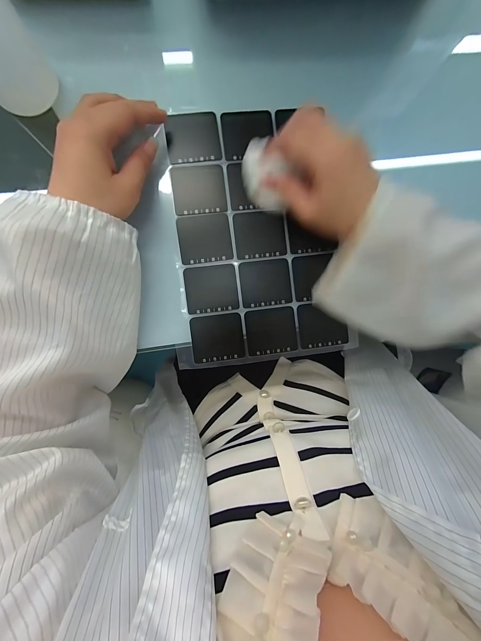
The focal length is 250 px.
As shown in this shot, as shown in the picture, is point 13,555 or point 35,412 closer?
point 13,555

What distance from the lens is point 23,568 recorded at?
16.2 centimetres

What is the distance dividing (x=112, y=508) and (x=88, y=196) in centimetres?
27.3

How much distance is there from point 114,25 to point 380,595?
56.3cm

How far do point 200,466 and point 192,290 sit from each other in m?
0.18

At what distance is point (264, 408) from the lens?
1.075 ft

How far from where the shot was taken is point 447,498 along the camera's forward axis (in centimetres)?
19.2

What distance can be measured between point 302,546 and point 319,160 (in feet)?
0.97

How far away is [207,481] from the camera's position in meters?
0.23

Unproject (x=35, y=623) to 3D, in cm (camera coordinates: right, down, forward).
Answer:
(-12.0, 17.7, 14.5)

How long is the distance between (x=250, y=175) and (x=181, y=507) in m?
0.31

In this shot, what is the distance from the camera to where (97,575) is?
0.578ft

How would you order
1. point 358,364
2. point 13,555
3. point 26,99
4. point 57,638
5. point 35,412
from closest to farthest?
point 57,638, point 13,555, point 35,412, point 26,99, point 358,364

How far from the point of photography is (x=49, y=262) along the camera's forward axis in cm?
18.9

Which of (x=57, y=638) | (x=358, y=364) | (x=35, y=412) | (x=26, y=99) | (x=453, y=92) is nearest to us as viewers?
(x=57, y=638)

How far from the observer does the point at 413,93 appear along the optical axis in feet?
3.30

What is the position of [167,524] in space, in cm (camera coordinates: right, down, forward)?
(-5.7, 16.0, 19.3)

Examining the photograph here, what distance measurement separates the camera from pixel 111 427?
0.56 metres

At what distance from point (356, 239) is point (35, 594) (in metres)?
0.34

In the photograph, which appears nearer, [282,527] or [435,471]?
[282,527]

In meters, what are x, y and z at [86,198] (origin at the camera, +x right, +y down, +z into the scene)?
(-0.121, -0.096, 0.194)

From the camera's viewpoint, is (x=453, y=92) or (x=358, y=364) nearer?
(x=358, y=364)

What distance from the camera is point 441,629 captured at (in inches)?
5.33
